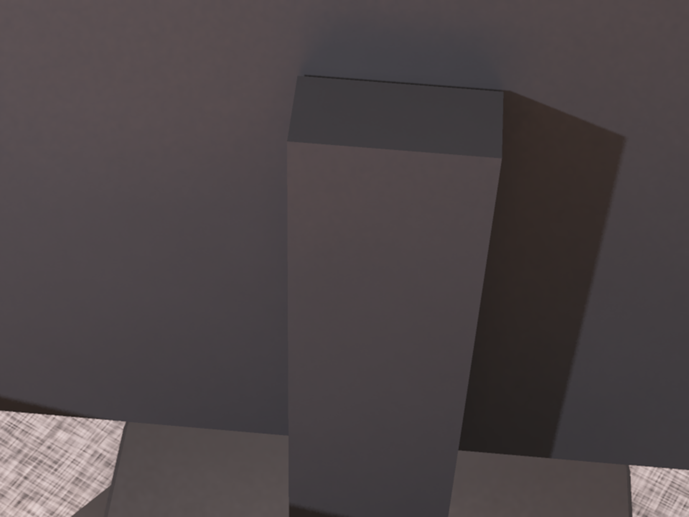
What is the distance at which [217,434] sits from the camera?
0.65 meters

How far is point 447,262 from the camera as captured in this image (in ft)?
1.35

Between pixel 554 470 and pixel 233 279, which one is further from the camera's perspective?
pixel 554 470

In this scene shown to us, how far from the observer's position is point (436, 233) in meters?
0.40

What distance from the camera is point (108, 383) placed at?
515 mm

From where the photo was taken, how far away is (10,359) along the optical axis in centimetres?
51.0

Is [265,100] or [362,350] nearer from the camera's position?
[265,100]

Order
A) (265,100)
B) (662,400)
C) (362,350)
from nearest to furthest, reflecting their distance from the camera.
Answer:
(265,100) → (362,350) → (662,400)

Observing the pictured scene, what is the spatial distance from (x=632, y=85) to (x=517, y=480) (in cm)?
28.0

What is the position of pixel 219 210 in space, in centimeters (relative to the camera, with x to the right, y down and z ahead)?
(-3.7, -1.4, 44.3)

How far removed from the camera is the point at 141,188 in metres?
0.44

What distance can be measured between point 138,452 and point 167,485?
0.02 meters

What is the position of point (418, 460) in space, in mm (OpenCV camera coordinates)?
(24, 66, 487)

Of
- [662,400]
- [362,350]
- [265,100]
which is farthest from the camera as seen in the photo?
[662,400]

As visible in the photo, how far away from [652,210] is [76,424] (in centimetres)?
32.3

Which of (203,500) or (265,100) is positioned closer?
(265,100)

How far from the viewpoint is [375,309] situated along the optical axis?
43.0cm

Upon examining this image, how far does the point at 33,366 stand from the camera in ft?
1.68

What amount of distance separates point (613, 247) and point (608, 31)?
8.3cm

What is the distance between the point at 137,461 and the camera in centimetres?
63.6

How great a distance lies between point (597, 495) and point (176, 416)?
0.20 m

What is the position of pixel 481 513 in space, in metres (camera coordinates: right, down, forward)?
(0.057, 0.107, 0.623)

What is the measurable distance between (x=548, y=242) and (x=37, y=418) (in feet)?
1.00
